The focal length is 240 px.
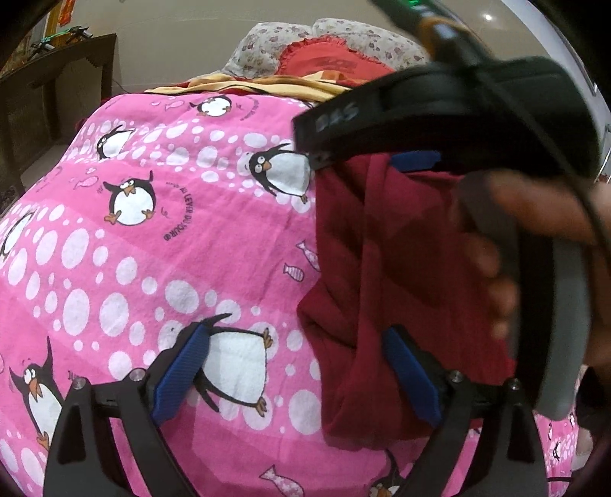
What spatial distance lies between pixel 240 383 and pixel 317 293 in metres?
0.064

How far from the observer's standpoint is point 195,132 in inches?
6.50

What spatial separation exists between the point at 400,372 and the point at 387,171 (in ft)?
0.435

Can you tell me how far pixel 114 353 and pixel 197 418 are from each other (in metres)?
0.051

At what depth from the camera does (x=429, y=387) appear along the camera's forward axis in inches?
2.61

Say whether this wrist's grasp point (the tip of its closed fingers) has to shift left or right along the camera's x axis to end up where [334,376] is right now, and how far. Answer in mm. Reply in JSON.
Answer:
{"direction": "right", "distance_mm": 20}

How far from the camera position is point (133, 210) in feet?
0.390

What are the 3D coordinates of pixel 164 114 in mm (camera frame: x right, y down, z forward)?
(-133, -149, 175)

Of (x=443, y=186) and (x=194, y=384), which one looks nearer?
(x=194, y=384)

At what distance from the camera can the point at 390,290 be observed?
0.125 meters

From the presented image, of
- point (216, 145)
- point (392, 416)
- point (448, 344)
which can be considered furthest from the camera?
point (216, 145)

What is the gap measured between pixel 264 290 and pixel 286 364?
0.141 feet

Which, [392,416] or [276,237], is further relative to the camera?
[276,237]

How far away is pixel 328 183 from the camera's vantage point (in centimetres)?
15.5

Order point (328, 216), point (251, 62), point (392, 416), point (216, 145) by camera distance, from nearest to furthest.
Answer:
point (392, 416), point (328, 216), point (216, 145), point (251, 62)

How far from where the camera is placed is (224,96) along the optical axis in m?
0.192

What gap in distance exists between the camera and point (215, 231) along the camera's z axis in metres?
0.137

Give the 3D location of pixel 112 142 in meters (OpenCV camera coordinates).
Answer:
(-0.192, -0.125, 0.164)

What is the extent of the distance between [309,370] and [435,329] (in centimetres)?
7.6

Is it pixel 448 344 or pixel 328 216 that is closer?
pixel 448 344

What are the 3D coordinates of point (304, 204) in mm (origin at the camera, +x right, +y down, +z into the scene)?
(7, -42, 168)

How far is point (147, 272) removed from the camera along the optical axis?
0.107 metres

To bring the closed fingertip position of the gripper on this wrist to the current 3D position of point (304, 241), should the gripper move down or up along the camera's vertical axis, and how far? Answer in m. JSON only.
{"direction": "up", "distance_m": 0.048}

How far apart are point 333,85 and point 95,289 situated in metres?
0.322

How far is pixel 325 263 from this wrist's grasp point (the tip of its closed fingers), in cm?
3.8

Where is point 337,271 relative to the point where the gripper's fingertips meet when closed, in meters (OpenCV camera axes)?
(0.024, -0.029, 0.001)

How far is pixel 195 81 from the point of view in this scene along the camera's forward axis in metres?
0.261
